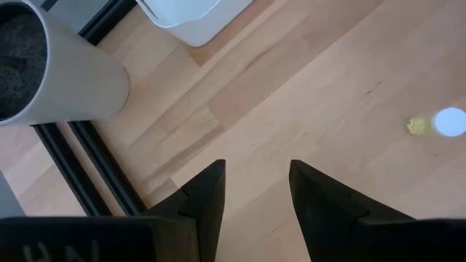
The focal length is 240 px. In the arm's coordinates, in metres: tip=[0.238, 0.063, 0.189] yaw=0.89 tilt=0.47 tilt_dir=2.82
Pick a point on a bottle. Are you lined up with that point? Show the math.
Bottle: at (449, 121)
Going straight down, the gripper lands at: (270, 161)
Error right in the picture ≈ 0.165 m
Error up in the picture ≈ 0.037 m
Picture right, in the arm's axes = (cos(yaw), sin(yaw)) = (cos(0.89), sin(0.89)) = (0.629, 0.777)
Picture up, in the arm's axes = (-sin(yaw), cos(yaw)) = (-0.777, 0.629)
Move = error right × picture right + error up × picture up = 0.165 × (0.629, 0.777) + 0.037 × (-0.777, 0.629) = (0.075, 0.151) m
New position = tip + move = (0.238, 0.063) + (0.075, 0.151) = (0.313, 0.214) m
Length of the move = √(0.075² + 0.151²) = 0.169 m
Lined up (within 0.02 m)? 0.169 ≥ 0.02, so no
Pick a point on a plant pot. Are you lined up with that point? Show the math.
Plant pot: at (54, 69)
Going straight down, the gripper lands at: (270, 161)
Error right in the picture ≈ -0.200 m
Error up in the picture ≈ 0.091 m
Picture right, in the arm's axes = (cos(yaw), sin(yaw)) = (cos(0.89), sin(0.89)) = (0.629, 0.777)
Picture up, in the arm's axes = (-sin(yaw), cos(yaw)) = (-0.777, 0.629)
Move = error right × picture right + error up × picture up = -0.200 × (0.629, 0.777) + 0.091 × (-0.777, 0.629) = (-0.197, -0.098) m
New position = tip + move = (0.238, 0.063) + (-0.197, -0.098) = (0.041, -0.035) m
Length of the move = √((-0.197)² + (-0.098)²) = 0.220 m
Lined up (within 0.02 m)? 0.220 ≥ 0.02, so no
